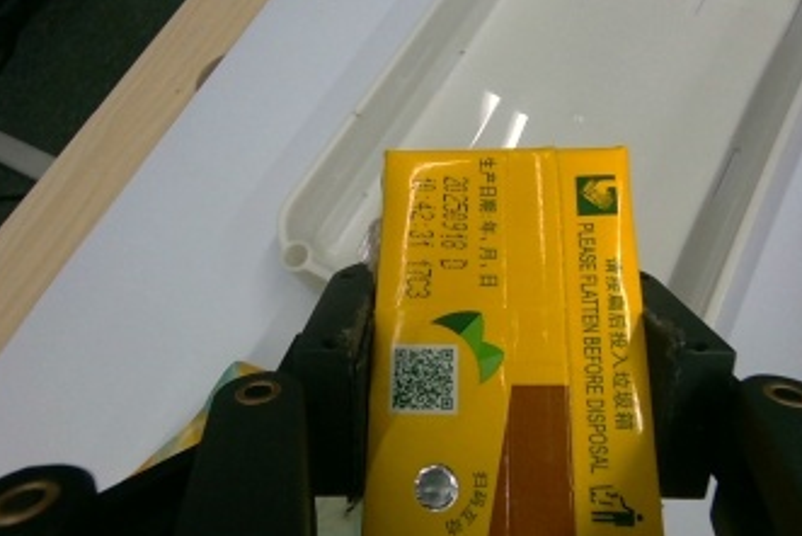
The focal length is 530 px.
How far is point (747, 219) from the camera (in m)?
0.248
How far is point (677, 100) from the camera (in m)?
0.303
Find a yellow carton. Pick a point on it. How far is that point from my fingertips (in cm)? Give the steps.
Where the fingertips would meet: at (488, 304), depth ≈ 11.4 cm
Yellow carton: at (512, 469), depth ≈ 7.5 cm
Forward = object depth - fingertip depth = 7.5 - 11.4 = -3.9 cm
Right of the fingertips ≈ 0.0 cm
Down from the fingertips ≈ 2.1 cm
Total distance = √(forward² + right² + down²) = √((-3.9)² + 0.0² + 2.1²) = 4.4 cm
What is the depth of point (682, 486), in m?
0.079
